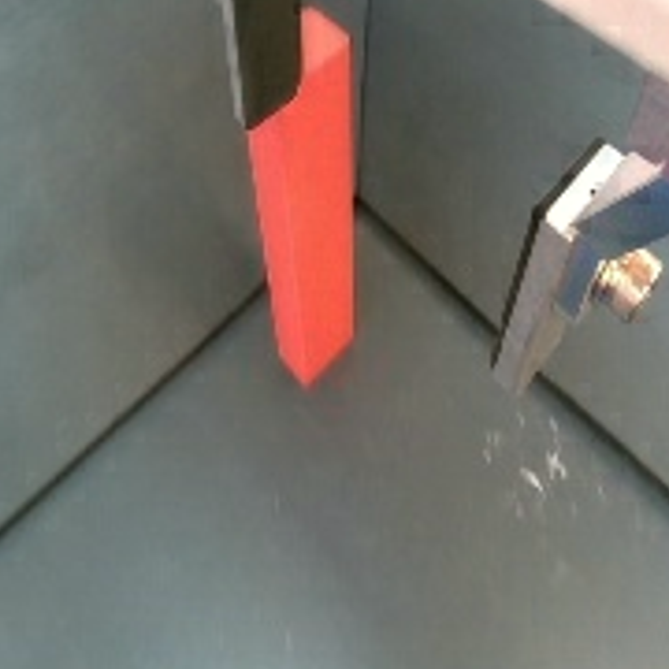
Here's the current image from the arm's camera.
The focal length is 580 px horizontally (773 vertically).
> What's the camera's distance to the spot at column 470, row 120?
About 34.9 cm from the camera.
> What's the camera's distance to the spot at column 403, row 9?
About 37.5 cm from the camera.
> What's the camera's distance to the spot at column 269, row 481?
About 31.2 cm from the camera.
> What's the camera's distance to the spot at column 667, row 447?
About 28.9 cm from the camera.
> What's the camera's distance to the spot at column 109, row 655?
About 27.5 cm from the camera.
